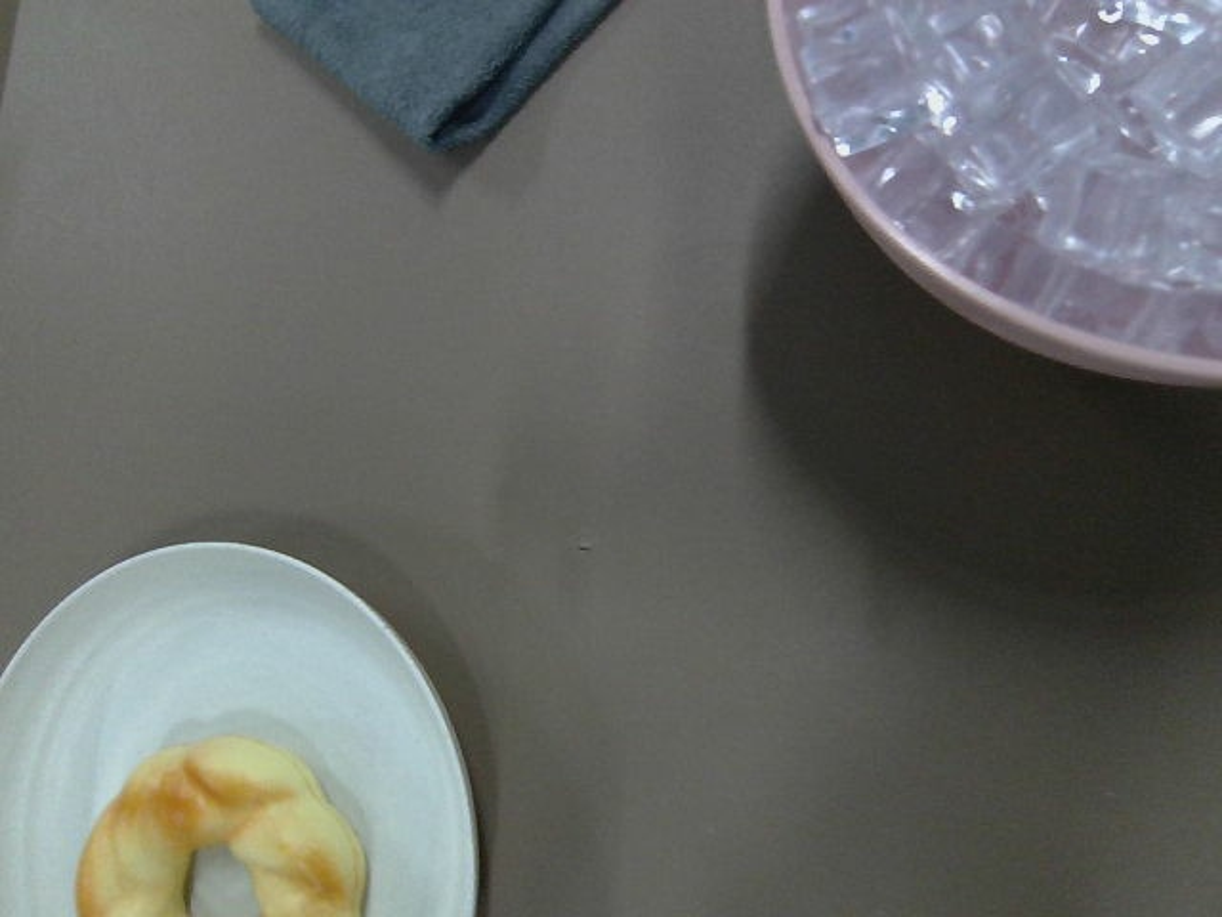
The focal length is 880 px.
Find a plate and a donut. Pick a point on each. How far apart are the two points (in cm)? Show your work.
Plate: at (193, 640), depth ≈ 32.3 cm
Donut: at (235, 791), depth ≈ 28.6 cm
Difference in the image plane ≈ 5.2 cm
Depth difference = 32.3 − 28.6 = 3.7 cm
Distance = √(difference in the image plane² + depth difference²) = √(5.2² + 3.7²) = 6.4 cm
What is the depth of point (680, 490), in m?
0.29
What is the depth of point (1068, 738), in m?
0.25
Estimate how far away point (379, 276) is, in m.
0.33
